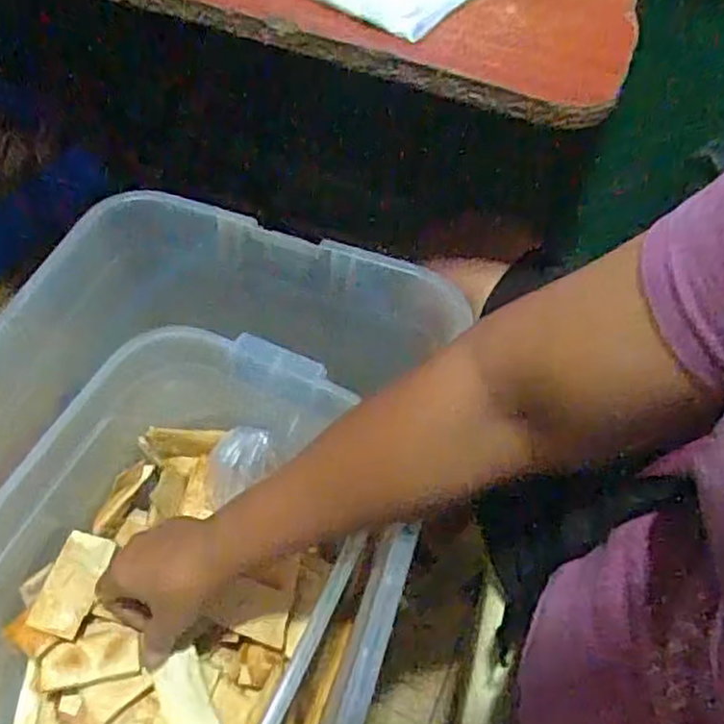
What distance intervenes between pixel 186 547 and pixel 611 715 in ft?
0.89

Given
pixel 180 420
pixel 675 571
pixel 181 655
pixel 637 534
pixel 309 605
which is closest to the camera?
pixel 675 571

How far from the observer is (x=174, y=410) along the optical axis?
0.68 meters

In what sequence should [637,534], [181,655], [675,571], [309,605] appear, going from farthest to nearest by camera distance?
[309,605], [181,655], [637,534], [675,571]

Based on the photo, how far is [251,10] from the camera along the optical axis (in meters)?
0.43

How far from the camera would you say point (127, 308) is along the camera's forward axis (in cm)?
63.8

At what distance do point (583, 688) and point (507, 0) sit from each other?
39.5 cm

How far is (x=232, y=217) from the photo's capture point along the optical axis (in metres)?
0.58

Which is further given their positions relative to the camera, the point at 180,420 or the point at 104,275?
the point at 180,420

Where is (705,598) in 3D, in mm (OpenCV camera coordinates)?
(131, 91, 293)

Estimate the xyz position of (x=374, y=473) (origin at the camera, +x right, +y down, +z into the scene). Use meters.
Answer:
(0.005, 0.062, 0.408)

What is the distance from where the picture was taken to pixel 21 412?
1.841 feet

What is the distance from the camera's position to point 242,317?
64.3 centimetres

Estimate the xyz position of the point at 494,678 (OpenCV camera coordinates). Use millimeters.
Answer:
(87, 214, 503)

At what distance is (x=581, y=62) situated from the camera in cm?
43.3

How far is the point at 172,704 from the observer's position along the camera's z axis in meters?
0.51

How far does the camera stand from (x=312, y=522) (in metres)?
0.43

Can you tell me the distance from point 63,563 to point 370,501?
285 mm

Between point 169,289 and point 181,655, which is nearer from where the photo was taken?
point 181,655

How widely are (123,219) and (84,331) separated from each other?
108mm

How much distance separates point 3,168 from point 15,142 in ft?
0.22

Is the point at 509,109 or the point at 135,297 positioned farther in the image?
the point at 135,297

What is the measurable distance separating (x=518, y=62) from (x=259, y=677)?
486mm
